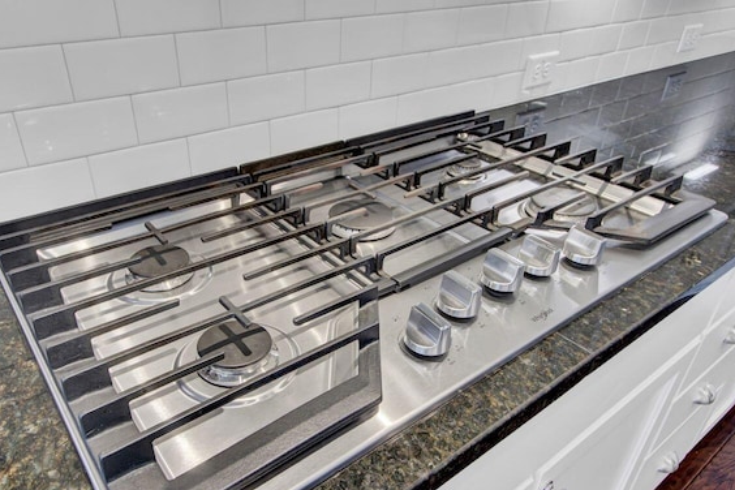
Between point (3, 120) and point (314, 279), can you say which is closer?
point (314, 279)

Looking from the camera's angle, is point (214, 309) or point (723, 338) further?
point (723, 338)

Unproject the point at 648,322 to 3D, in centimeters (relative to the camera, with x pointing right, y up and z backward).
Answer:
(38, -10, -73)

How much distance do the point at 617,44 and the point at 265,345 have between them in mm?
1586

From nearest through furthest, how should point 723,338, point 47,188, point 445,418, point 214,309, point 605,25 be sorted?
1. point 445,418
2. point 214,309
3. point 47,188
4. point 723,338
5. point 605,25

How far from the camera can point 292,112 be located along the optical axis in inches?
41.1

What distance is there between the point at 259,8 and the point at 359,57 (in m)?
0.24

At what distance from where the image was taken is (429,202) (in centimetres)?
93

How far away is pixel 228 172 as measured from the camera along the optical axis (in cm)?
96

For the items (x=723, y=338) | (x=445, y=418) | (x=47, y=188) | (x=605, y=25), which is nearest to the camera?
(x=445, y=418)

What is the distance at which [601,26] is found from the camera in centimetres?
159

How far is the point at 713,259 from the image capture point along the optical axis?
2.82 ft

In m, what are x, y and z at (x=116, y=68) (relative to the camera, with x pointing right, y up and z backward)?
(-0.38, 0.27, -0.82)

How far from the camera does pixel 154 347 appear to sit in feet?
1.72

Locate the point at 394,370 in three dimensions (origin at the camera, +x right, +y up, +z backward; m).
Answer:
(0.03, -0.14, -0.59)

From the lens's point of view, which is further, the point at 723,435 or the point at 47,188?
the point at 723,435

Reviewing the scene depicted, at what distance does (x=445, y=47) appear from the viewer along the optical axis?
123 centimetres

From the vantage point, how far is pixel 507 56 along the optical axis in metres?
1.38

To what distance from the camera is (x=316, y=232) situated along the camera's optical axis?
2.62 feet

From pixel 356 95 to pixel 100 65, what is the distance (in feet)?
1.64

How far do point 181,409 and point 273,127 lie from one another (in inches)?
24.6

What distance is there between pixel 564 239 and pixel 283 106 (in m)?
0.56

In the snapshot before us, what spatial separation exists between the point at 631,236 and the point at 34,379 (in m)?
0.82
